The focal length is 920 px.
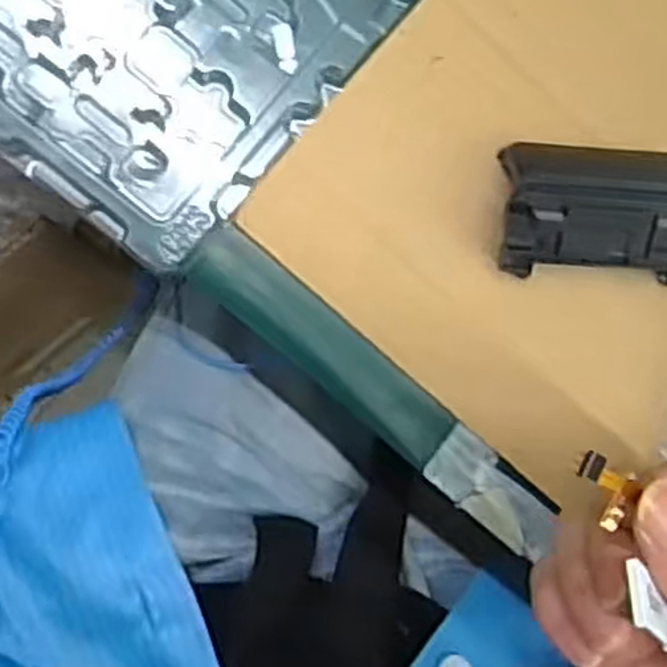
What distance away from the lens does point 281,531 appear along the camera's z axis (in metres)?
0.45

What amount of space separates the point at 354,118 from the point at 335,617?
23.6 cm

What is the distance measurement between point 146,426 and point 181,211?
0.573ft

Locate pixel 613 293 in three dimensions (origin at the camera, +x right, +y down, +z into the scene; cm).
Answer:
(10.6, -1.5, 34.6)

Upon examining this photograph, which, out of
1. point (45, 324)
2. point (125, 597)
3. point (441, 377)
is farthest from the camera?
point (45, 324)

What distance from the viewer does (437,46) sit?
0.32 m

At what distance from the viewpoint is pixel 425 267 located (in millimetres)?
336

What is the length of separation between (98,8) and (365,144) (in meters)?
0.10

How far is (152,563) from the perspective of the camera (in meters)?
0.43

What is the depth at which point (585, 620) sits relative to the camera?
25.9cm

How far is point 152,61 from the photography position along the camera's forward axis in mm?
317

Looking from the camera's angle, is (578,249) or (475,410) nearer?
(578,249)

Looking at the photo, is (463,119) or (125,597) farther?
(125,597)

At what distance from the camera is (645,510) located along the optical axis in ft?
0.79

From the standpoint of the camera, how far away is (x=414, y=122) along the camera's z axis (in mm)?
327

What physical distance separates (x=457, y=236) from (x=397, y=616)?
0.21 meters

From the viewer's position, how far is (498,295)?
1.120 ft

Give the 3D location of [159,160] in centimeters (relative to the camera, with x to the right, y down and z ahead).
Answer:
(-5.9, -5.9, 31.5)

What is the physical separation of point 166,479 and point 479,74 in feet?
0.78

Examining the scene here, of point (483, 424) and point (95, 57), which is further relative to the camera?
point (483, 424)

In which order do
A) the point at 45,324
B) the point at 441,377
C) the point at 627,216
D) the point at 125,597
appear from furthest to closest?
the point at 45,324
the point at 125,597
the point at 441,377
the point at 627,216

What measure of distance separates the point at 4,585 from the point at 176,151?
0.23 m

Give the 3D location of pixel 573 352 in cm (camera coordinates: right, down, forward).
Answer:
(9.0, 0.7, 34.6)
